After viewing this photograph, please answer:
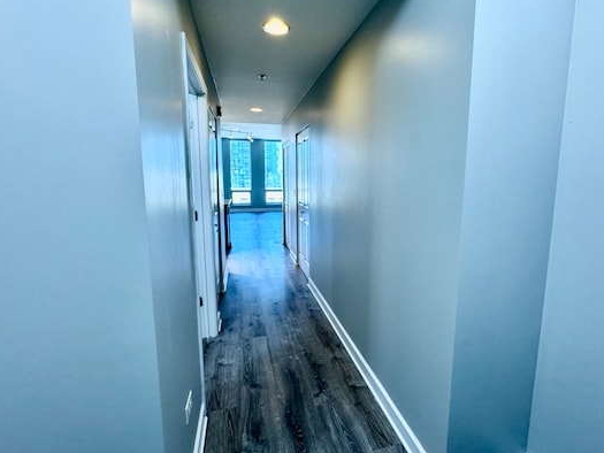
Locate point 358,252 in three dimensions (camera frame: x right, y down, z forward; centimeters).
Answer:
(45, 20, 222)

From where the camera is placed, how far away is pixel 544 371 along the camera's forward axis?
1.26m

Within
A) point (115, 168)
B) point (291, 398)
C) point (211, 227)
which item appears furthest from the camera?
point (211, 227)

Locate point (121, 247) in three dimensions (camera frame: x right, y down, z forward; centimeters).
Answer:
(-52, 6, 91)

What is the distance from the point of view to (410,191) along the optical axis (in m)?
1.46

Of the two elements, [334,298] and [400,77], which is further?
[334,298]

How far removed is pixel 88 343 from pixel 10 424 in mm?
334

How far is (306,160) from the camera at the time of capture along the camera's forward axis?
4096mm

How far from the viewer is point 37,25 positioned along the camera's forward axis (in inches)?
31.3

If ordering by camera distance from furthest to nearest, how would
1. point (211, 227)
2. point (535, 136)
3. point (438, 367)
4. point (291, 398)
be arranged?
1. point (211, 227)
2. point (291, 398)
3. point (438, 367)
4. point (535, 136)

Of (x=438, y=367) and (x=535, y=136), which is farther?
(x=438, y=367)

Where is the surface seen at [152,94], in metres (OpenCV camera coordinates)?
(-0.48, -0.44, 0.99)

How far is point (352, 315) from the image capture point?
2.39 metres

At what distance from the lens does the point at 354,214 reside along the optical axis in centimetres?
226

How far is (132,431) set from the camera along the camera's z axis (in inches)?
39.9

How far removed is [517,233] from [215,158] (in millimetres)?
2866

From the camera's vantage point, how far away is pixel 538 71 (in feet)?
3.41

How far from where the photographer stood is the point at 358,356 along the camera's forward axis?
2256 millimetres

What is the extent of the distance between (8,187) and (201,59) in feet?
6.40

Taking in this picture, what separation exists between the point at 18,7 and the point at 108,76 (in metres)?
0.25

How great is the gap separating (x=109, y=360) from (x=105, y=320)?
0.13 m

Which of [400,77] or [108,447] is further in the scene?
[400,77]

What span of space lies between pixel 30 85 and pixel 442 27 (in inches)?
56.0
